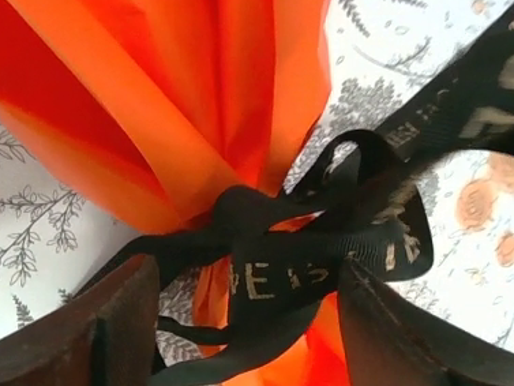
Query: What is the separation between the fingertips and the ribbon @ (x=281, y=277)? Report lengths in millimeters.
Result: 10 mm
